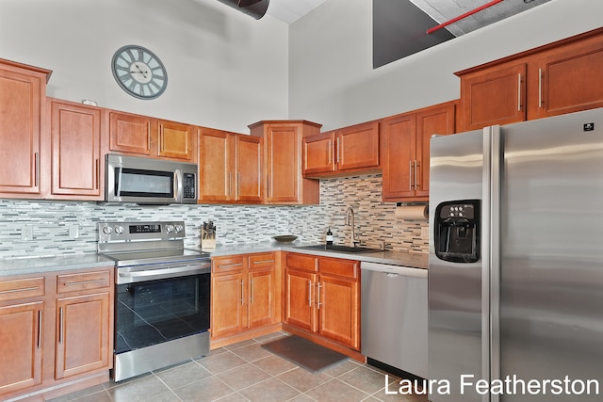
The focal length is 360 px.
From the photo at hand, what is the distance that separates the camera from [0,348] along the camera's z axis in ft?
7.40

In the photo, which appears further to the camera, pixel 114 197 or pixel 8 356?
pixel 114 197

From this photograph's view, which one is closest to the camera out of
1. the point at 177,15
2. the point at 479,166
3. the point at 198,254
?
the point at 479,166

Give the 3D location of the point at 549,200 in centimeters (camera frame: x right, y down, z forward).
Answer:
(123, 0, 176)

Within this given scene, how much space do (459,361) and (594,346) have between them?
69cm

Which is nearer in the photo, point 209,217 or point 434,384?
point 434,384

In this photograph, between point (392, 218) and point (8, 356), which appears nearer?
point (8, 356)

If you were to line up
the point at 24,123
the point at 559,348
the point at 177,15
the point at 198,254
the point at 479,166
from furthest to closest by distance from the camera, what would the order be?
the point at 177,15, the point at 198,254, the point at 24,123, the point at 479,166, the point at 559,348

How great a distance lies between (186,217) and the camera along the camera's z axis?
3756mm

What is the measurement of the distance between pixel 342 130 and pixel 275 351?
2211mm

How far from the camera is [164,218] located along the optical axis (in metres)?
3.59

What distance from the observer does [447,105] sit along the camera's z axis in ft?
9.03

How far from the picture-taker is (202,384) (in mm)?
2646

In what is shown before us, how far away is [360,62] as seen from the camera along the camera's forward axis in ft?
13.0

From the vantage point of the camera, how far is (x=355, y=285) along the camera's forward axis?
3012 millimetres

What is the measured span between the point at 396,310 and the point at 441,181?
1076 millimetres

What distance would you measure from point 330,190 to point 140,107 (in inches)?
85.2

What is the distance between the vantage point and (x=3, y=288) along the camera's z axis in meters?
2.26

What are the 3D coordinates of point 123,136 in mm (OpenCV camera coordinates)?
(-1519, -548, 3057)

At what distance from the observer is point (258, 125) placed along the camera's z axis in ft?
13.5

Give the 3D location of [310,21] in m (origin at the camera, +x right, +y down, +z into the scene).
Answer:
(0.12, -2.31, 4.60)

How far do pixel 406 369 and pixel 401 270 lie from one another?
720 mm

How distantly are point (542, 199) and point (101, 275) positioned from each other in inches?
113
